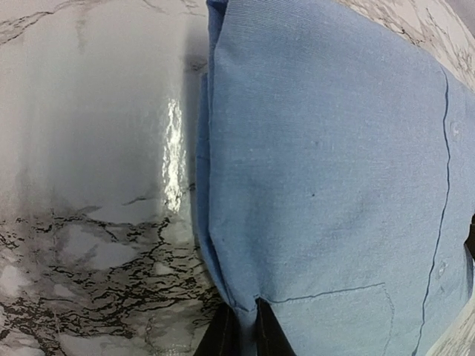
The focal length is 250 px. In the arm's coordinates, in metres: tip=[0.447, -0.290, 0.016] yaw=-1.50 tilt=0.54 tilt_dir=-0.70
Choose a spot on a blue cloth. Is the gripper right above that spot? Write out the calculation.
Blue cloth: at (335, 185)
Spot straight below the gripper: (244, 313)
Offset right in the image ≈ 0.046 m
Offset up in the image ≈ 0.050 m
Image right, in the arm's axes = (cos(yaw), sin(yaw)) = (cos(-1.50), sin(-1.50)) = (0.071, -0.997)
Image up, in the arm's axes = (-sin(yaw), cos(yaw)) = (0.997, 0.071)
Move = offset right · image right + offset up · image up = 0.046 · (0.071, -0.997) + 0.050 · (0.997, 0.071) = (0.053, -0.042) m
Goal = tip + move = (0.447, -0.290) + (0.053, -0.042) = (0.500, -0.332) m
Length of the move = √(0.053² + (-0.042)²) = 0.068 m
Lined up (within 0.02 m)? 0.068 ≥ 0.02, so no
